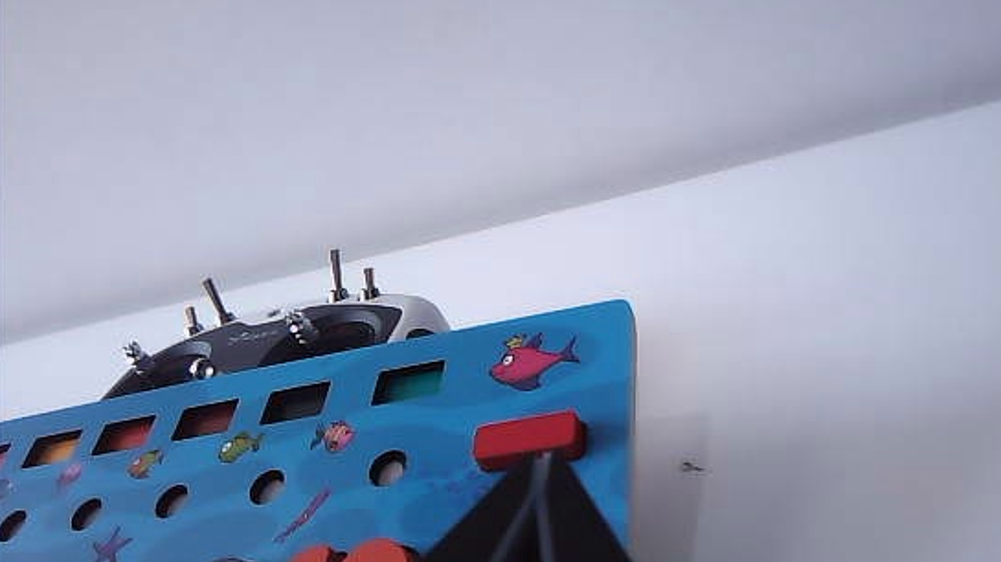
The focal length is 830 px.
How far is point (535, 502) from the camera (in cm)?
10.3
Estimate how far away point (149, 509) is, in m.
0.287
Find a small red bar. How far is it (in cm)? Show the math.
Position in the image: (504, 441)
Edges: (472, 450), (585, 432)
Span in the image = sqrt((585 - 472)**2 + (450 - 432)**2) = 114 px
Physical span ~ 3.5 cm
Distance = focal length * physical span / span in the image = 830 * 3.5 / 114 = 25.5 cm
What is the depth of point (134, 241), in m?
0.658
